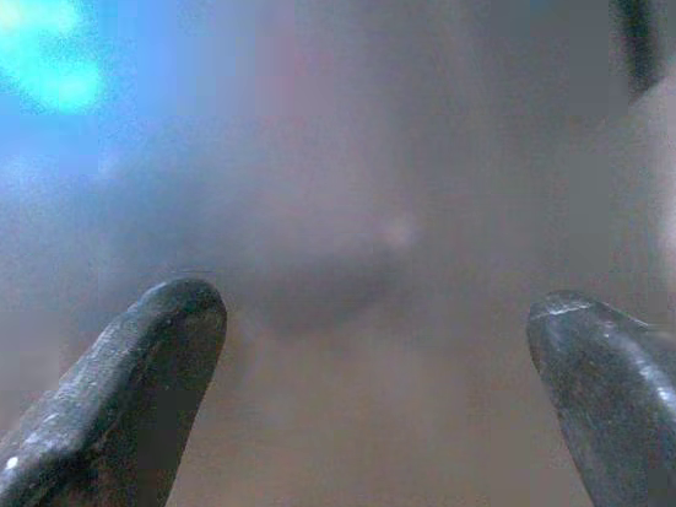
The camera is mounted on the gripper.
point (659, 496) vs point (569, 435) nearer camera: point (659, 496)
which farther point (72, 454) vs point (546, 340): point (546, 340)
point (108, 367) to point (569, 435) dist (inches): 3.0
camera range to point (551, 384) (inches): 3.6
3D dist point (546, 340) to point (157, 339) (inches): 2.7
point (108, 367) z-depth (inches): 2.7
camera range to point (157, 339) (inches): 2.8
